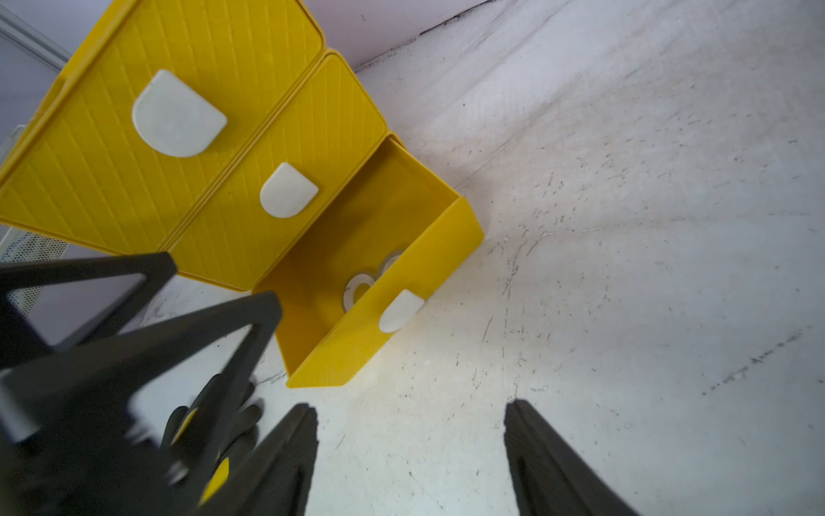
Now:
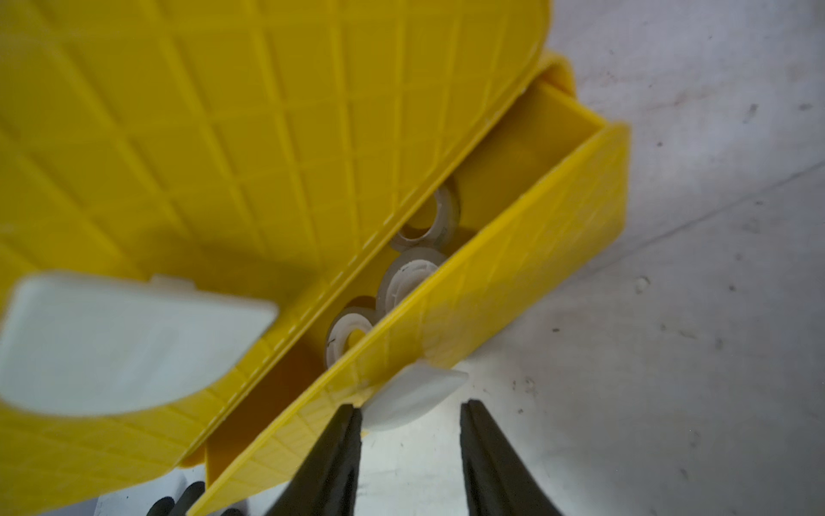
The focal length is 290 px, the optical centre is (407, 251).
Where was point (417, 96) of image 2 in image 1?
[355, 138]
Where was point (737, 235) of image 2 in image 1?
[464, 189]
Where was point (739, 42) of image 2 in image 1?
[468, 132]
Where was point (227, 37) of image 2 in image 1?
[321, 125]
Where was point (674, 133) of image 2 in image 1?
[451, 160]
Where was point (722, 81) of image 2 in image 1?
[464, 143]
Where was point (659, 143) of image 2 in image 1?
[447, 164]
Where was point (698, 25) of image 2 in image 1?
[459, 125]
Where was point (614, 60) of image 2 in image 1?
[436, 136]
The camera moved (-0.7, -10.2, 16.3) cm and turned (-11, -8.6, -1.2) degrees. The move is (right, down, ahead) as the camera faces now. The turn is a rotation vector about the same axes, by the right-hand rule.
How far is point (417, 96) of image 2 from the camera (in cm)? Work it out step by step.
Match in image 1: (355, 138)
Lens distortion: small, but non-square pixels can throw off triangulation
Estimated depth ~ 5.1 cm
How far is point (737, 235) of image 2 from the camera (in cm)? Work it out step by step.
Match in image 1: (464, 189)
Lens distortion: small
With the camera's turn undone = (464, 189) rotated by (11, 8.6, 1.2) degrees = (518, 125)
Disparity in x = 518 - 737 = -219 px
Pixels from centre = 518 - 407 = 111 px
Depth = (focal length * move right - pixels from centre * move ahead) / disparity = (290 * (-0.7) - 111 * 16.3) / (-219) = (-203 - 1809.3) / (-219) = -2012.3 / (-219) = 9.2 cm
